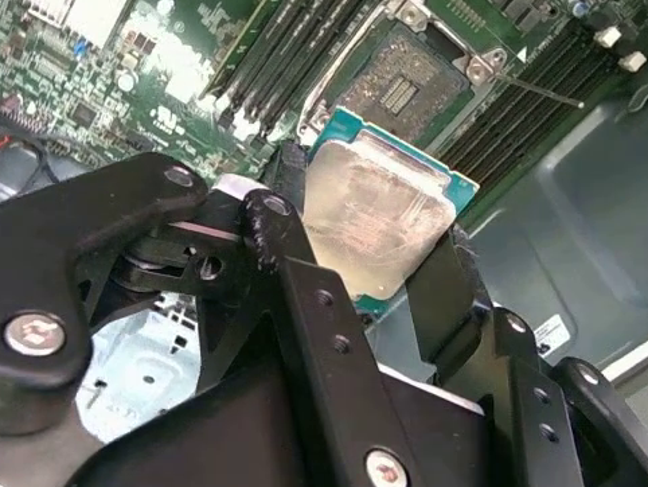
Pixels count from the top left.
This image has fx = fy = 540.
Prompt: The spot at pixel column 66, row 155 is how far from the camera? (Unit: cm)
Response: 31.0

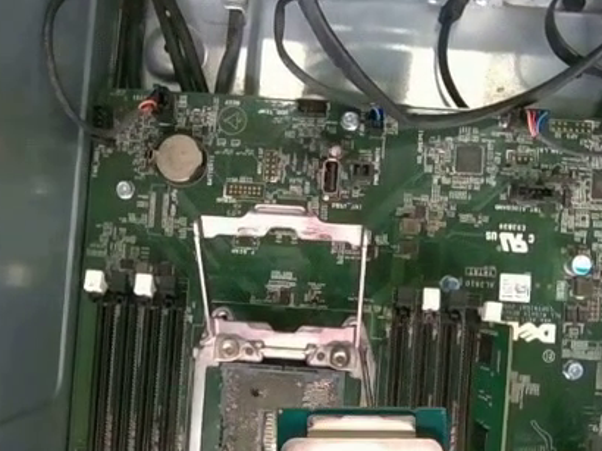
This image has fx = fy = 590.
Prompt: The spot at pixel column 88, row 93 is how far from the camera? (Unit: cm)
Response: 25.5

